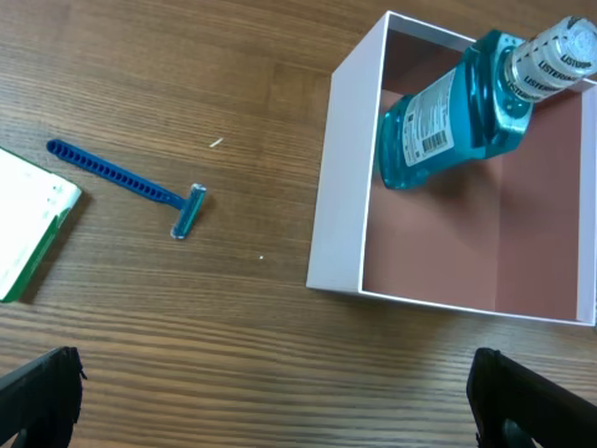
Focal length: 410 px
Gripper-view vertical move to the teal bottle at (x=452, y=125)	Up
camera range to the teal bottle	26.2cm
L/R of the box at (x=476, y=243) w.r.t. gripper	Right
the teal bottle side relative to gripper (left/right)	Right
gripper advance to level with the box at (x=476, y=243)	26.0cm
